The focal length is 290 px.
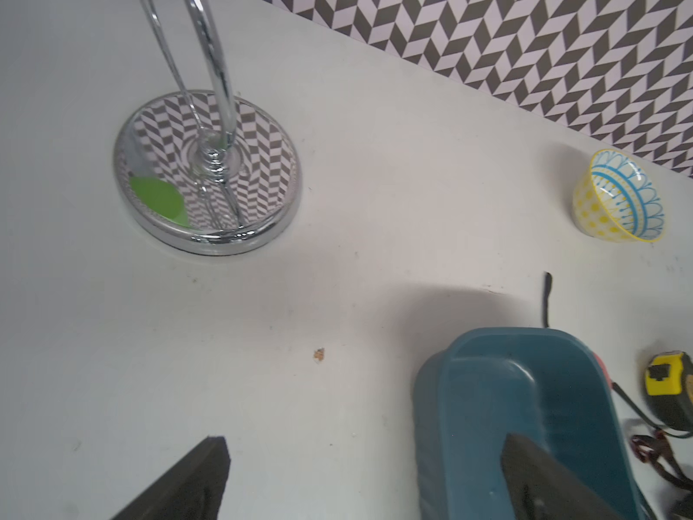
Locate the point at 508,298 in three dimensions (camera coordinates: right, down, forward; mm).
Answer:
(186, 42, 334)

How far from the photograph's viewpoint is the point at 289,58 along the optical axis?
0.378 m

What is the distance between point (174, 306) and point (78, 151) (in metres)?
0.161

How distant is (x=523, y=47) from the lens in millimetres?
394

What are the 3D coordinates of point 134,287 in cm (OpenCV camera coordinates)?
(-17.0, 2.2, 23.3)

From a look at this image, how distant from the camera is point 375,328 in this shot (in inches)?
10.81

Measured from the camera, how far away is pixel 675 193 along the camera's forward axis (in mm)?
534

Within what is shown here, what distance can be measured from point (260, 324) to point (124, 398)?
10.6 cm

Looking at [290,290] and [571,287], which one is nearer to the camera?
[290,290]

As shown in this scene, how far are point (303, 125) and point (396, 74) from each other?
16.8 cm

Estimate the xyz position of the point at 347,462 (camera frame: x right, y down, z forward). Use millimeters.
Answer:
(1, 152, 226)

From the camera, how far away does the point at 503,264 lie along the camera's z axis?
0.351 meters

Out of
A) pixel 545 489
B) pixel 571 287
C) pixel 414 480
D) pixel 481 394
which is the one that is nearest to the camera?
pixel 545 489

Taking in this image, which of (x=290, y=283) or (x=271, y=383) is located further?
(x=290, y=283)

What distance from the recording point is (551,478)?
0.071 metres

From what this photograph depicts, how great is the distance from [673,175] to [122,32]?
2.918ft

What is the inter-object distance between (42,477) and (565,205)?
0.608 metres

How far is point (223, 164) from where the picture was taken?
271 millimetres

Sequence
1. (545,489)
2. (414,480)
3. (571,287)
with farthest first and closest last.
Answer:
(571,287), (414,480), (545,489)

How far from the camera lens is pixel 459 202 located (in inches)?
14.54

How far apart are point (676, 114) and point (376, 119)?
474mm

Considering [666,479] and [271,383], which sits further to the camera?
[666,479]

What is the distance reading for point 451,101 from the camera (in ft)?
1.435
